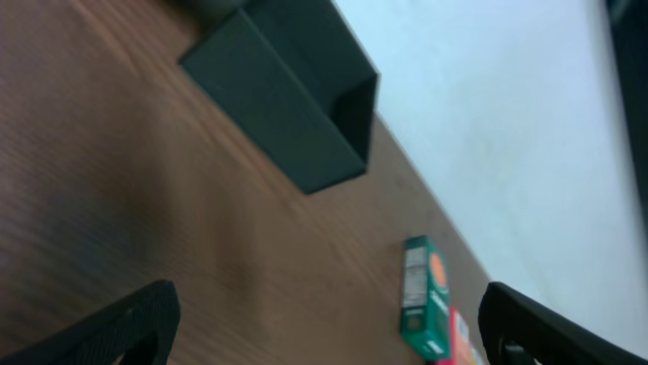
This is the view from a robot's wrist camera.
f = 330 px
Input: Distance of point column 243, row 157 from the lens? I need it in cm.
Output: Close to 30.4 cm.
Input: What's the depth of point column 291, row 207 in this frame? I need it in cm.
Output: Its depth is about 33.7 cm.
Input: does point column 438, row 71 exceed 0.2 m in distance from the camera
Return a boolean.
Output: True
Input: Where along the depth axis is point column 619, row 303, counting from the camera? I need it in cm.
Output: Roughly 101.7 cm.
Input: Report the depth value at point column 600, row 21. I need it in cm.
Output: Roughly 50.0 cm from the viewpoint.
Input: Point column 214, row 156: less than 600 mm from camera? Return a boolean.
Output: True
